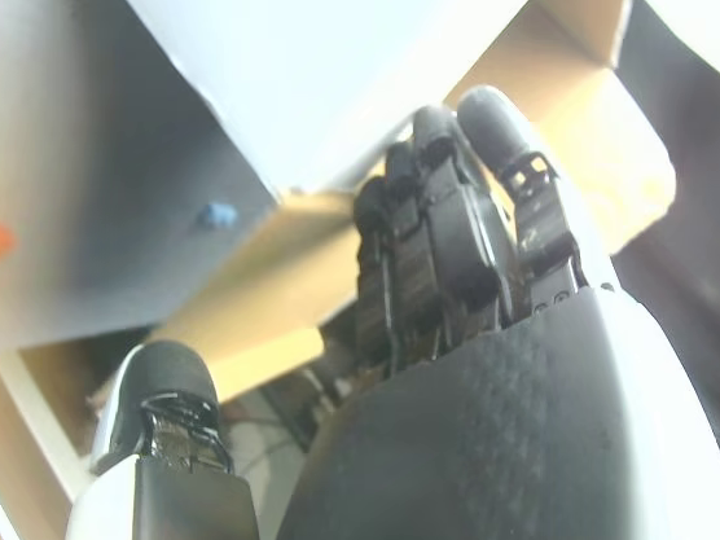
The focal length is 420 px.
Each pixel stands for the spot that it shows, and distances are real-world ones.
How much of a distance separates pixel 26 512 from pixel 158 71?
0.520 meters

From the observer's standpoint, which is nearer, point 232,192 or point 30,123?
point 30,123

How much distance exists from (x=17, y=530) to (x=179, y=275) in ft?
1.094

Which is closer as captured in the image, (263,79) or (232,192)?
(263,79)

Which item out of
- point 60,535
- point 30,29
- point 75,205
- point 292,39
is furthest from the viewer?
point 60,535

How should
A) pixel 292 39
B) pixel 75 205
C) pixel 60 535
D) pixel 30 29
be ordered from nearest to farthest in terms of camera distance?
pixel 292 39
pixel 30 29
pixel 75 205
pixel 60 535

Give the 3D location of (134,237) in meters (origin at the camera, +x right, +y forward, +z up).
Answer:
(-0.190, 0.383, 0.027)

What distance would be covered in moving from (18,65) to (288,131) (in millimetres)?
184

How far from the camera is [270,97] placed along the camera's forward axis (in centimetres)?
13.3

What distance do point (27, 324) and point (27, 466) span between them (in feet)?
0.867

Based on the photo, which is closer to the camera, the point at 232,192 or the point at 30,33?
the point at 30,33

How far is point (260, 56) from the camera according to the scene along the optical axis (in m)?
0.135

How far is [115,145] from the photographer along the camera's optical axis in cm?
29.8

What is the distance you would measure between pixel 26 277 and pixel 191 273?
0.159m

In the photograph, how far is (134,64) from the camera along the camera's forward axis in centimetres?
26.0

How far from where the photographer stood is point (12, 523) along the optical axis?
0.481 m

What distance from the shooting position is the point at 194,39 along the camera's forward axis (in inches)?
5.82

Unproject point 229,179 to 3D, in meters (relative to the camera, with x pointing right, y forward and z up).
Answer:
(-0.115, 0.397, 0.080)

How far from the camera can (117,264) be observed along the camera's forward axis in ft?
1.305

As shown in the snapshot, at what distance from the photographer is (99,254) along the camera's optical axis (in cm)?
37.3

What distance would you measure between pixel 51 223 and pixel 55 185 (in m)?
0.035

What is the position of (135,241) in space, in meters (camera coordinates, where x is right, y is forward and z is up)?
(-0.191, 0.388, 0.024)

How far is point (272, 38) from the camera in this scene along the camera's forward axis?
0.437 ft
